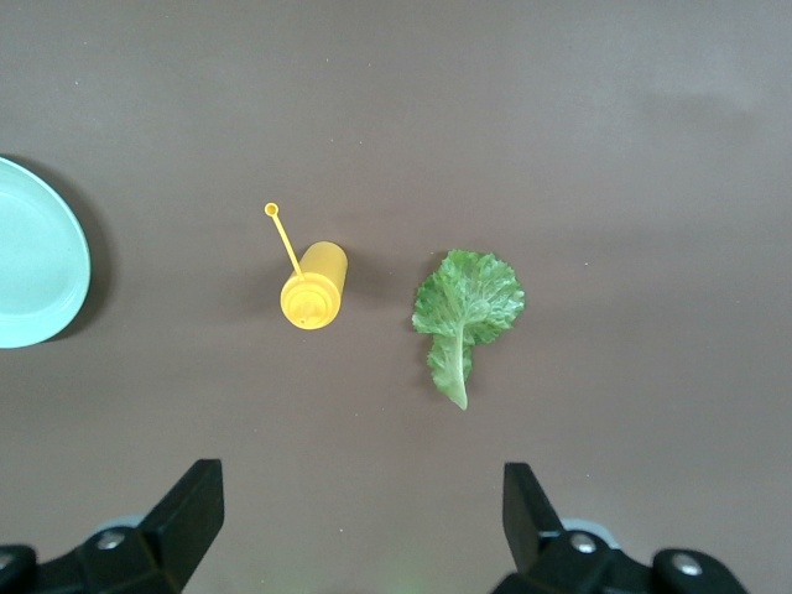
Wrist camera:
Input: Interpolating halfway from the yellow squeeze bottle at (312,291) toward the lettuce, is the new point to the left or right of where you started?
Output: Right
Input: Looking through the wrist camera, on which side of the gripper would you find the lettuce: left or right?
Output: Right
